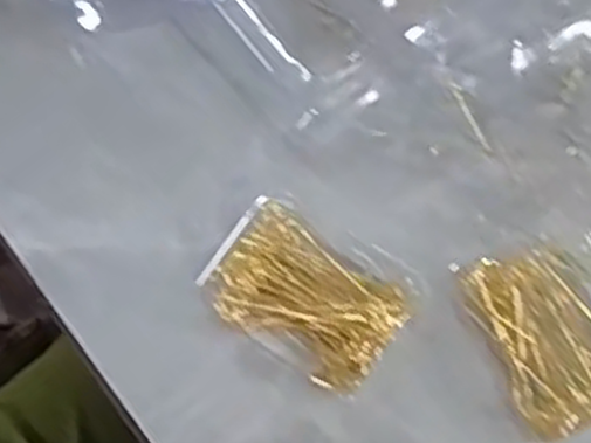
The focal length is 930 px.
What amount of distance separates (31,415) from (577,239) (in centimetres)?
34.1

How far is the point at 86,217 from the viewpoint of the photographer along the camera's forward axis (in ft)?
1.305

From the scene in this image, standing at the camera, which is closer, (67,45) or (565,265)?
(565,265)

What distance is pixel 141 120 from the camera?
41.5 centimetres

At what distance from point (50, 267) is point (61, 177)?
0.044m

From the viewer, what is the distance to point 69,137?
41.3 centimetres

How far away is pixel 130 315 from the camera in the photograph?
376 millimetres

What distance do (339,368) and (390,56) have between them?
147 millimetres

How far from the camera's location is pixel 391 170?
40.5 cm

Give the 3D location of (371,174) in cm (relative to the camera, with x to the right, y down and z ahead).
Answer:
(3.3, -2.0, 40.4)

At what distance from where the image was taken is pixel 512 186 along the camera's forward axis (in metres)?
0.400

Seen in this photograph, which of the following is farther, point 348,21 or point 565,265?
point 348,21

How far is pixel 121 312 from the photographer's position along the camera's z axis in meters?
0.377

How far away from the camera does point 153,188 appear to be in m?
0.403

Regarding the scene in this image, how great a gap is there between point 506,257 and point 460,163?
49 millimetres

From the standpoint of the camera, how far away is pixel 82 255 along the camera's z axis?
39.0 cm

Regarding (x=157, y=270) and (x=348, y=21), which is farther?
(x=348, y=21)

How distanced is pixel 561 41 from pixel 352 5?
0.313 feet

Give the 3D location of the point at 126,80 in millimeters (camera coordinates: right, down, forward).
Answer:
(-78, -65, 423)

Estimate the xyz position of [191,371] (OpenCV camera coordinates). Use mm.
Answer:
(-42, 60, 372)

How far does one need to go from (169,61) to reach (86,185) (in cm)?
7.1
